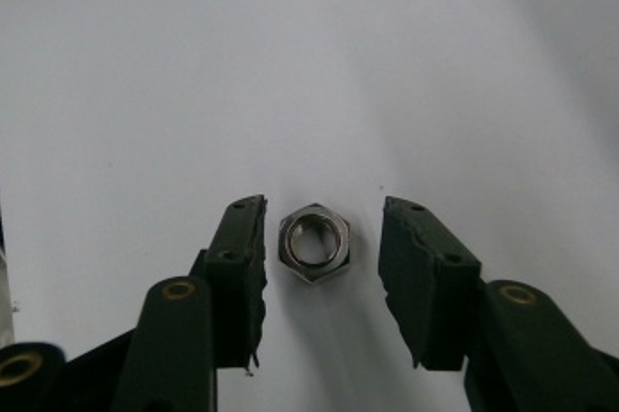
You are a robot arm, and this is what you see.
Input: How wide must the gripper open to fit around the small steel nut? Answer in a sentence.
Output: The breadth of the small steel nut is about 0.019 m.
